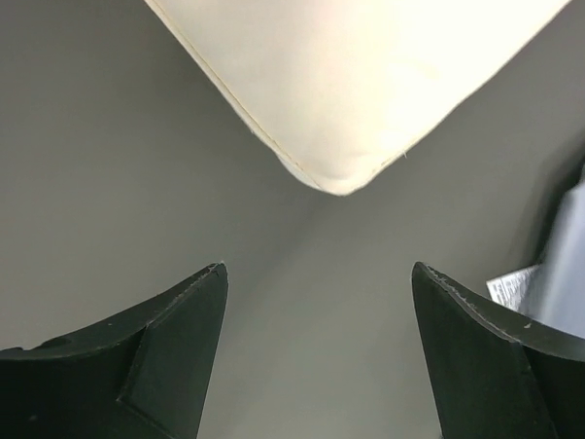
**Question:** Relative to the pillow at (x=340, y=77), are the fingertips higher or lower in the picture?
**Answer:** Lower.

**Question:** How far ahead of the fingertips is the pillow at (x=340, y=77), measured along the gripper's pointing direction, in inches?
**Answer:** About 3.0 in.

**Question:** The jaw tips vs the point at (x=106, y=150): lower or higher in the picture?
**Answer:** Lower.

